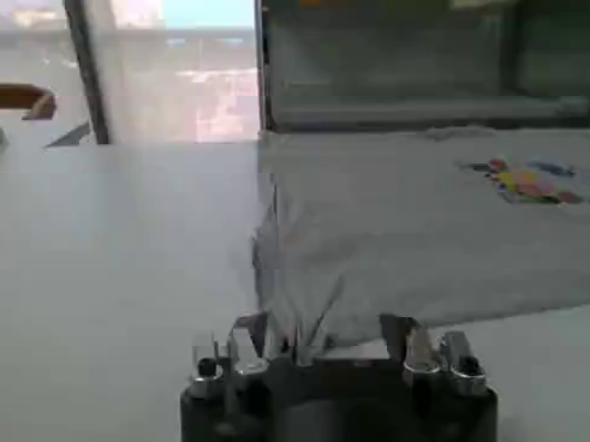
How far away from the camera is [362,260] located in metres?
0.30

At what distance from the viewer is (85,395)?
0.648 feet

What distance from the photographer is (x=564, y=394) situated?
0.19 m

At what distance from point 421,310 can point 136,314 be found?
182 millimetres

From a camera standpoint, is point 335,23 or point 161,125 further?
point 161,125

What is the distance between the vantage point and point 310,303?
258 mm

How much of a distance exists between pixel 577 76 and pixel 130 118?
1.65 meters

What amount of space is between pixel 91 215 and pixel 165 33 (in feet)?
4.69

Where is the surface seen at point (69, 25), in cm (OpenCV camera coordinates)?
(-87.1, -75.3, 154.0)

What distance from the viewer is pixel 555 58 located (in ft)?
4.20

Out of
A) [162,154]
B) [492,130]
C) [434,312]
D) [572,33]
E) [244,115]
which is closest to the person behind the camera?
[434,312]

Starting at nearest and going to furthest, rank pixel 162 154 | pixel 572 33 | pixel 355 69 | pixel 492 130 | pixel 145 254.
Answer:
1. pixel 145 254
2. pixel 162 154
3. pixel 492 130
4. pixel 572 33
5. pixel 355 69

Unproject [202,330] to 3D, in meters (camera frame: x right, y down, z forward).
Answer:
(-0.056, 0.067, 0.240)

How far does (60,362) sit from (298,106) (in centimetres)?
106.6

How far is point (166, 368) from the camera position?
213 millimetres

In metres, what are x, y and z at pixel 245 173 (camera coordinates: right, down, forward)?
(-0.060, -0.058, 0.488)

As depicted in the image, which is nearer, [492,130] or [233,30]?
[492,130]

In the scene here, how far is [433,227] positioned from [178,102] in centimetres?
155.2

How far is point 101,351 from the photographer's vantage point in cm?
22.4

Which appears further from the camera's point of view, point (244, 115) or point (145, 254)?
point (244, 115)

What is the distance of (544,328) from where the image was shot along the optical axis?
0.778 feet

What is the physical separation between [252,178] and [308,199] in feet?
0.30

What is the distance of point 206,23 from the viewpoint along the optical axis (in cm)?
155.9
